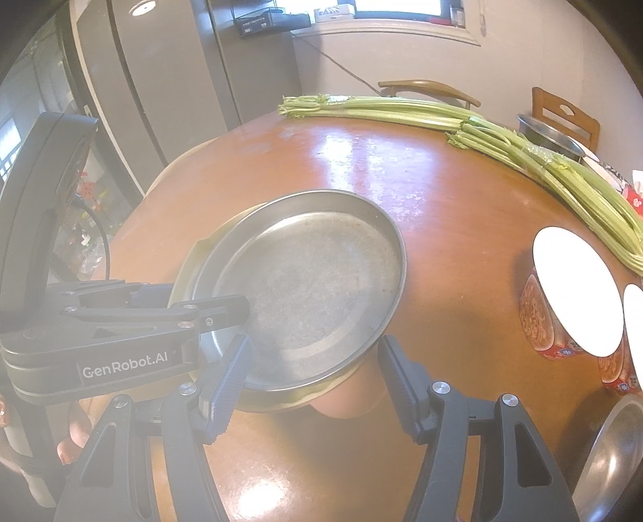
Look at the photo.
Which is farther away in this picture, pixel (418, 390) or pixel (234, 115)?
Pixel (234, 115).
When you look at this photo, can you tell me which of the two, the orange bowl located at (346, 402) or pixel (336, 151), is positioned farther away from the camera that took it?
Pixel (336, 151).
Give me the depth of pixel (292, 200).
182 mm.
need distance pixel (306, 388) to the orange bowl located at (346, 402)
21 mm.
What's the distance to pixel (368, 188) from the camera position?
258 mm.
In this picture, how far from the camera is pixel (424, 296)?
171 mm.
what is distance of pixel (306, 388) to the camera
111 mm.
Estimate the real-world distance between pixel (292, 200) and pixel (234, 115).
799 mm.
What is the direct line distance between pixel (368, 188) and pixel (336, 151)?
109 mm.
